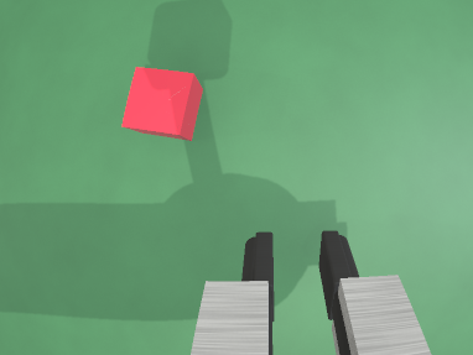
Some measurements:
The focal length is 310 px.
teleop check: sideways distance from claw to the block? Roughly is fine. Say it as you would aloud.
left six centimetres
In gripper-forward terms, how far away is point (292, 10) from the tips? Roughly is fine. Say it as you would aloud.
seven centimetres
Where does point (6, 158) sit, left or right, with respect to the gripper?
left
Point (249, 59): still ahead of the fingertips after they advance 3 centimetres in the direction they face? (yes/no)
yes
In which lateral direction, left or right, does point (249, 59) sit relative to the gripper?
left
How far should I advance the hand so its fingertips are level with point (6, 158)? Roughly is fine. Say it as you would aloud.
three centimetres
